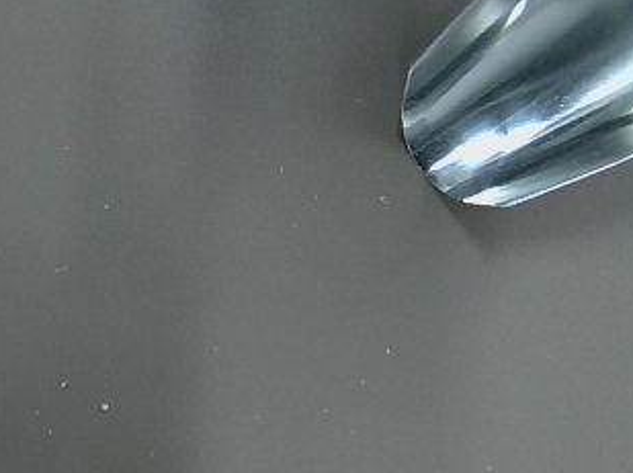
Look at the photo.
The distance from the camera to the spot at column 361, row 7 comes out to 40.6 centimeters.
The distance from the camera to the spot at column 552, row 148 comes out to 38.1 centimeters.
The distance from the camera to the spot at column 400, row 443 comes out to 38.5 centimeters.
